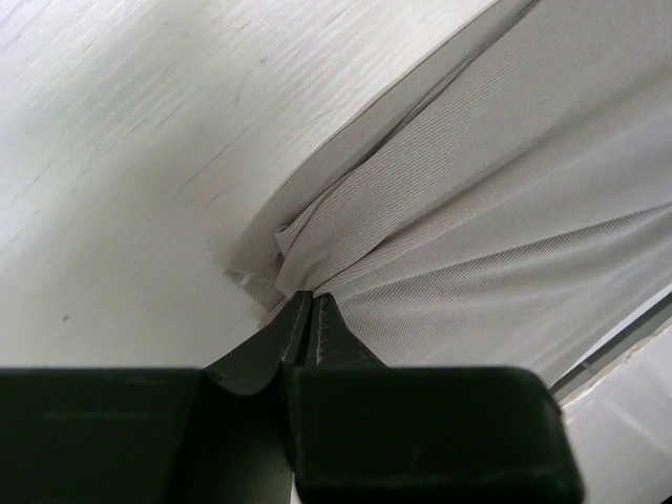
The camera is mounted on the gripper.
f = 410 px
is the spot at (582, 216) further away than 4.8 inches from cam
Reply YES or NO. YES
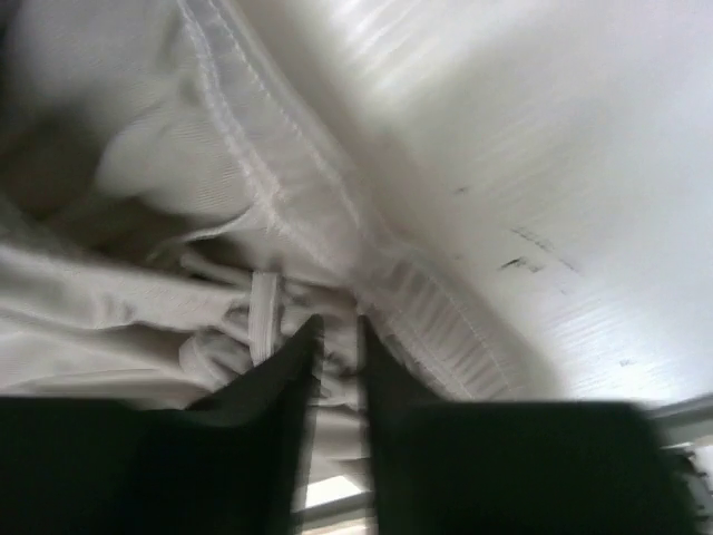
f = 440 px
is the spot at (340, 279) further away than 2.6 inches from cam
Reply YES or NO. YES
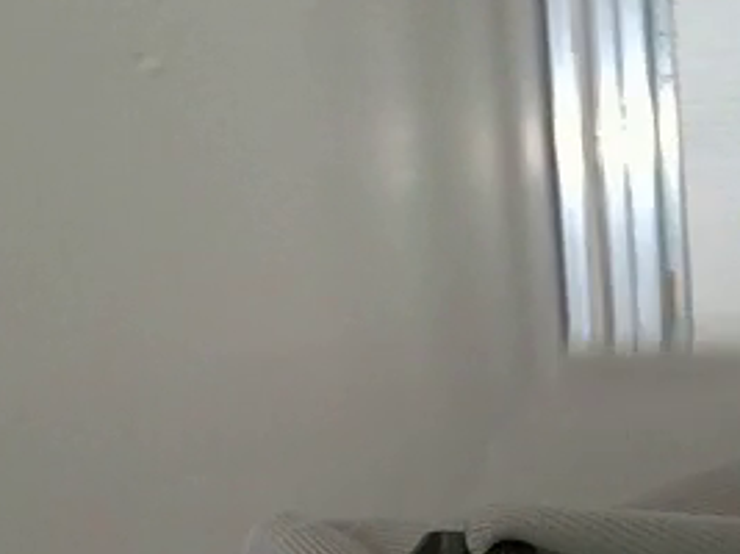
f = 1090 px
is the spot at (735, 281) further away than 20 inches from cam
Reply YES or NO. NO
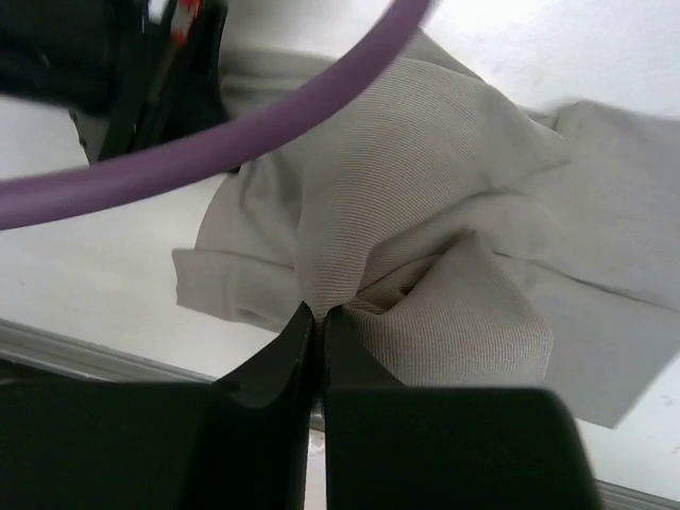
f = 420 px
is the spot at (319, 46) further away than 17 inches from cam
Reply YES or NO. NO
